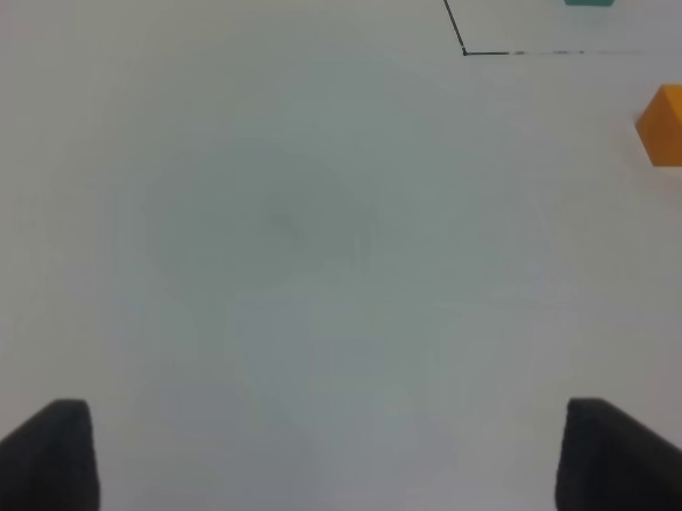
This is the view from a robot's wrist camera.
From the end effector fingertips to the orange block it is 44.2 centimeters.
